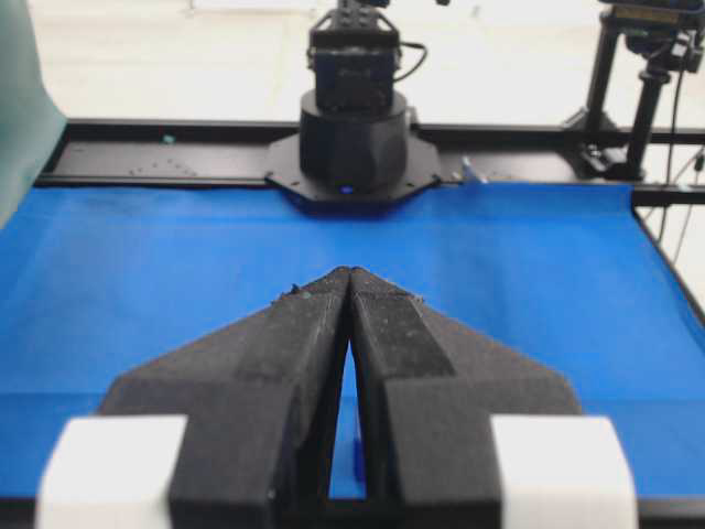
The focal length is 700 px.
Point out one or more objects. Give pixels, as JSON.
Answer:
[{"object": "blue block", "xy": [358, 456]}]

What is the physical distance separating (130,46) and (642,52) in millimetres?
2909

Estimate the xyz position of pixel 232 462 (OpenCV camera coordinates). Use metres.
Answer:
(-0.012, 0.022, 0.077)

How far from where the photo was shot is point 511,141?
3.098 ft

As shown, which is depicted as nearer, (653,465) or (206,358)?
(206,358)

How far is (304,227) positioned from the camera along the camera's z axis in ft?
2.472

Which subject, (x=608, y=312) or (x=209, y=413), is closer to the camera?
(x=209, y=413)

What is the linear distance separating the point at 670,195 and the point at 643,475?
0.423 metres

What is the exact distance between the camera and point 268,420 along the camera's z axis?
87 millimetres

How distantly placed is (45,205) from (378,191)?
0.376 meters

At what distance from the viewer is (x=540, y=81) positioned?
102.17 inches

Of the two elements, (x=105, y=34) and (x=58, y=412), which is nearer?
(x=58, y=412)

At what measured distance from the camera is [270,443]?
0.083 m

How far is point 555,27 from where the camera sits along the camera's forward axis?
3.188 m

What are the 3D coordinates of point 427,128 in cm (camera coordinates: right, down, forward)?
(11.7, -17.6, 94.4)

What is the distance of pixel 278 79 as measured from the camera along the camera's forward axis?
2.792 metres

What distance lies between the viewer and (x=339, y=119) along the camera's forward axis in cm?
74.8

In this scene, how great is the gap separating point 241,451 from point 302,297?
6.0 centimetres
